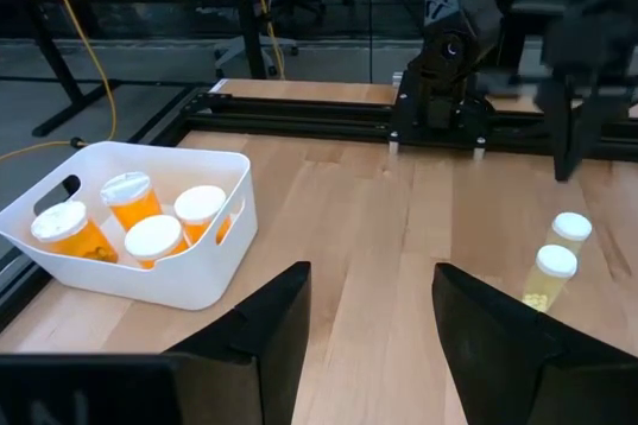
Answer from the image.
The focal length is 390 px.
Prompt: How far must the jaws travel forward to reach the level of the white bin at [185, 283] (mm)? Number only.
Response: 178

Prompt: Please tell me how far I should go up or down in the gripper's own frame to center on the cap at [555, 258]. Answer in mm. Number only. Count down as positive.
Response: 71

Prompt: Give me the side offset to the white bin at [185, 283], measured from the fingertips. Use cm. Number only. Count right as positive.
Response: -13.5

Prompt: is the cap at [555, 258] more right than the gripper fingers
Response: yes

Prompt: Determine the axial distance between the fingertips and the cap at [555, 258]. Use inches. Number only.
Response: 6.3

